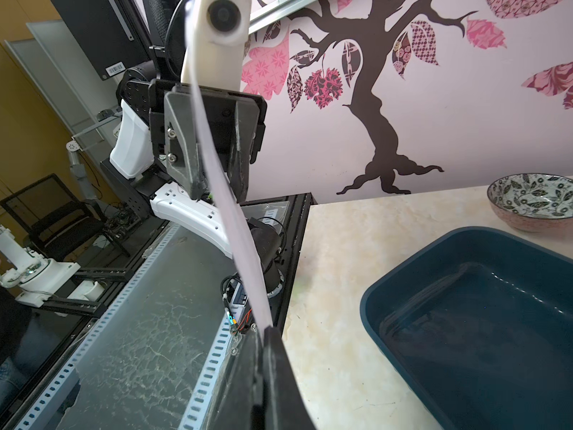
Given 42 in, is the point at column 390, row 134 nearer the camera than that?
Yep
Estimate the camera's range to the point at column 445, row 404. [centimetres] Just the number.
31
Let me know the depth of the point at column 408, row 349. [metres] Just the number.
0.36
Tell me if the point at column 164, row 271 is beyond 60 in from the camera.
Nope
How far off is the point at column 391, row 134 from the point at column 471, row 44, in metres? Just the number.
0.19
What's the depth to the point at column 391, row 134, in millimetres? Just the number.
593
